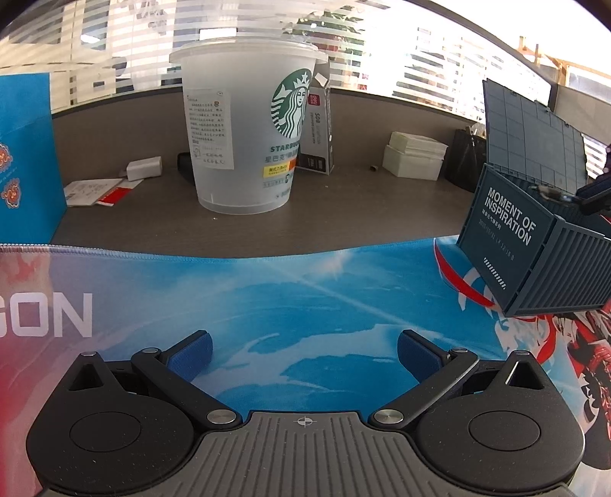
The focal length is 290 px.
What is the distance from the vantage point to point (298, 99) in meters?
0.24

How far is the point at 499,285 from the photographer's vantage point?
0.21 m

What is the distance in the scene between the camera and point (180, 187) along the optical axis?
33.8 cm

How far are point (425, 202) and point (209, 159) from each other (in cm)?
28.8

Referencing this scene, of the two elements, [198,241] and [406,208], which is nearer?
[198,241]

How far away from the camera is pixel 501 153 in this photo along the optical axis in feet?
0.74

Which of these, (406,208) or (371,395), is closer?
(371,395)

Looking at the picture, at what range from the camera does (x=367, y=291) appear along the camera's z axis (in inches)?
8.28

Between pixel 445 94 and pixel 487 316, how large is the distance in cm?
109.4

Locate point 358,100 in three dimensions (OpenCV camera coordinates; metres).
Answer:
(0.084, -0.273, 0.411)

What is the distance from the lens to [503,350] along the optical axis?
17.0 cm

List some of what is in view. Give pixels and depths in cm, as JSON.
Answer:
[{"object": "printed desk mat", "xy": [267, 290], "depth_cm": 19.9}]

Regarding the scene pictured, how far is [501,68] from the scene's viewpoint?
817mm

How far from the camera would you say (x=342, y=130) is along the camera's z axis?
435mm

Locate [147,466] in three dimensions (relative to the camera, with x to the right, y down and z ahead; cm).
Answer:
(-3.0, 3.8, 3.8)

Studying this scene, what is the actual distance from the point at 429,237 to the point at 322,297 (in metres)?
0.16

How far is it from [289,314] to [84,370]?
0.13 m

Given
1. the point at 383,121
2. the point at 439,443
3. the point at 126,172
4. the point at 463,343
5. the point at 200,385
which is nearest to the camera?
the point at 439,443
